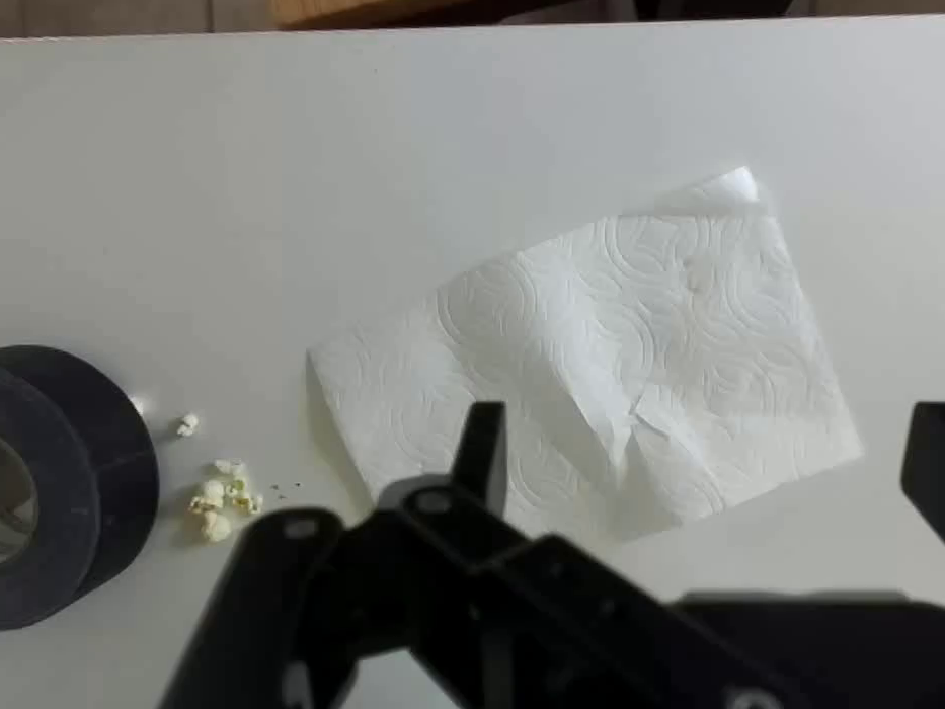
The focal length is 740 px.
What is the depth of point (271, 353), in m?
0.45
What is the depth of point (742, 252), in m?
0.42
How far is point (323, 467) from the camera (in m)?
0.45
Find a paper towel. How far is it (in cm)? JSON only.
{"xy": [700, 324], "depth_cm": 42.6}
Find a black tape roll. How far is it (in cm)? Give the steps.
Position in the image: (100, 467)
Edges: (34, 345), (34, 624)
Size in the image = 624 − 345 = 279 px
Physical size ≈ 15.4 cm
Depth = focal length × physical size ÷ size in the image = 740 × 15.4 ÷ 279 = 40.8 cm
